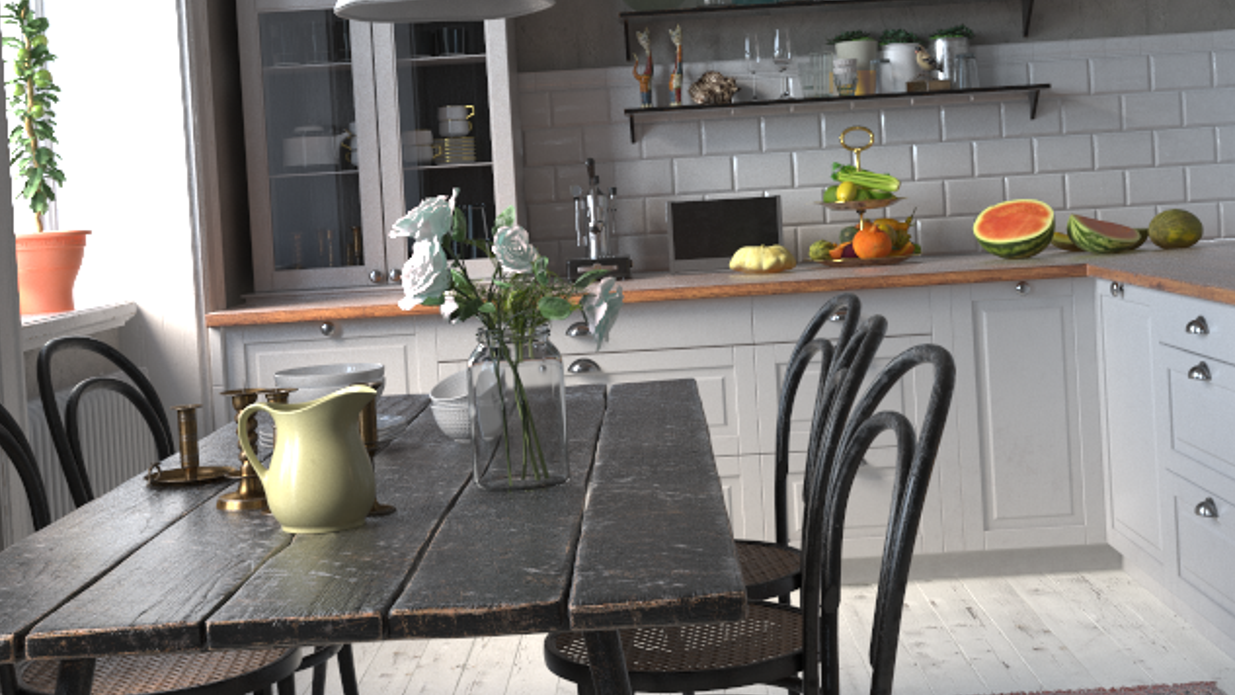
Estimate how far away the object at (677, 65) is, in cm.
544.0
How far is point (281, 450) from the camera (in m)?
2.25
